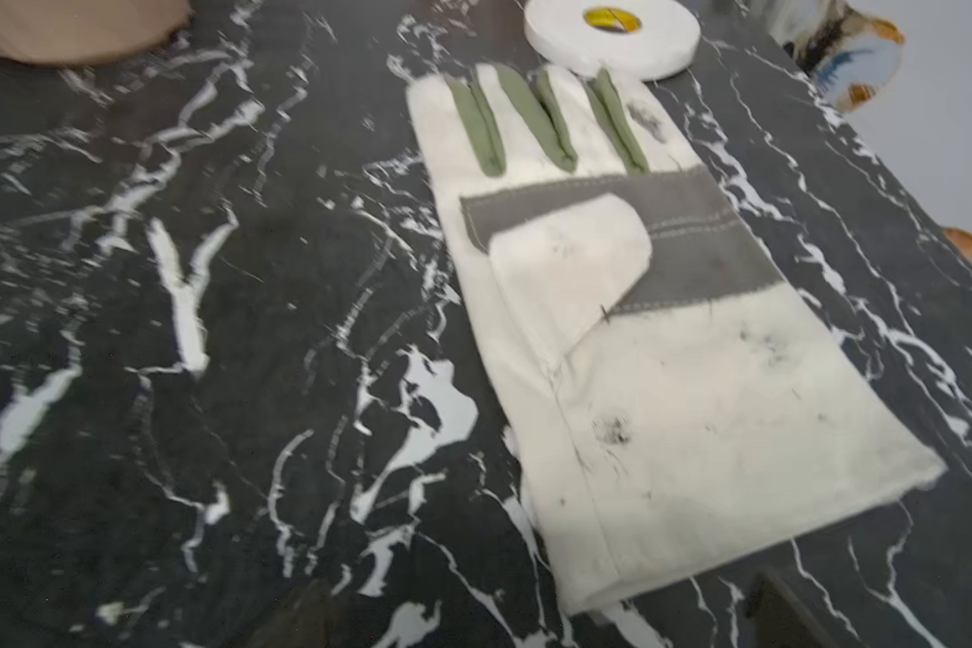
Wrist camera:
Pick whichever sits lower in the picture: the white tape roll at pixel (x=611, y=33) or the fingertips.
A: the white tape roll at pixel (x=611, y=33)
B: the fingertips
B
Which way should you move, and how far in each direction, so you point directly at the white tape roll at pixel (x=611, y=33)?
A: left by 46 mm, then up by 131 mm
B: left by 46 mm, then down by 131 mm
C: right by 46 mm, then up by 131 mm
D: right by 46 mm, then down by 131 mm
C
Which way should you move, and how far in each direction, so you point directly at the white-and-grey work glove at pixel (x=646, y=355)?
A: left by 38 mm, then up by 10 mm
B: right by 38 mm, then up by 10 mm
B
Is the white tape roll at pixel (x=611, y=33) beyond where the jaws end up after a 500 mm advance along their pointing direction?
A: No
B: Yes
A
